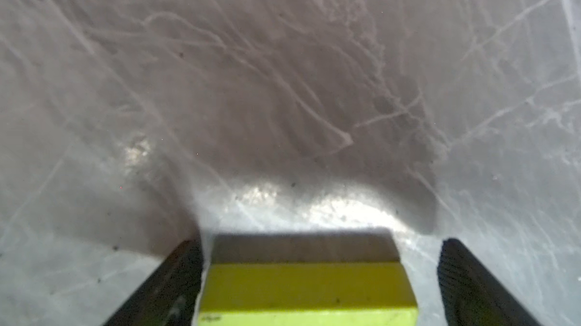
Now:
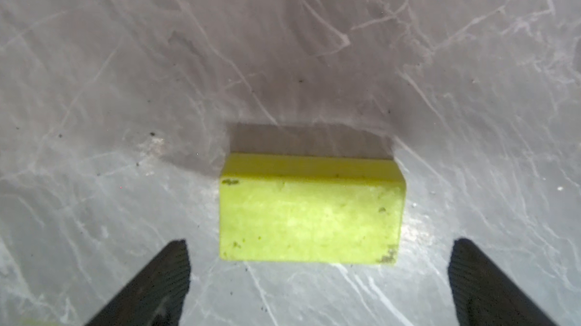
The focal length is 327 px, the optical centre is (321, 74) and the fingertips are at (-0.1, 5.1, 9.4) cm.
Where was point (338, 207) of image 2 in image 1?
out of view
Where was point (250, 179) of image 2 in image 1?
[235, 313]
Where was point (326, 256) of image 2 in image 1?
out of view
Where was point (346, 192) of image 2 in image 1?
[348, 319]
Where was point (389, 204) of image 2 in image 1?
out of view
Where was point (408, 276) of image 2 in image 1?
out of view
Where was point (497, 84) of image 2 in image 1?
[520, 179]
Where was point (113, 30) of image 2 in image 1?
[57, 136]
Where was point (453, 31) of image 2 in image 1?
[473, 125]
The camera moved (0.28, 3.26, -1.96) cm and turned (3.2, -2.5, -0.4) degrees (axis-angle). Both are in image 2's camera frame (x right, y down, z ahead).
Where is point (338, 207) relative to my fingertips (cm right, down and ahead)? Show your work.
Same point in image 1: out of view, so can't triangulate
Estimated depth ≈ 10.5 cm
Right of the camera ≈ 0.6 cm
Down from the camera ≈ 4.0 cm
Offset = (right, down, depth) - fingertips = (0.6, 4.0, 10.5) - (-0.1, 5.1, 9.4) = (0.7, -1.1, 1.1) cm
Between the fingers? maybe
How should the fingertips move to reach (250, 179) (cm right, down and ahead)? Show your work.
Same point in image 1: (235, 313)
Lens distortion: small
With the camera's turn undone = (235, 313) rotated by (-3.2, 2.5, 0.4) degrees = (245, 339)
Parallax in y = 339 - 179 = 160 px
Pixels from centre = 339 - 74 = 265 px
Depth = (focal length × move down - pixels from centre × move ahead) / parallax = (327 × 3.26 - 265 × (-1.96)) / 160 = (1066.02 - (-519.4)) / 160 = 1585.42 / 160 = 9.9 cm
Right of the camera ≈ -2.1 cm
Down from the camera ≈ 3.0 cm
Offset = (right, down, depth) - fingertips = (-2.1, 3.0, 9.9) - (-0.1, 5.1, 9.4) = (-2.0, -2.1, 0.5) cm
Between the fingers? maybe
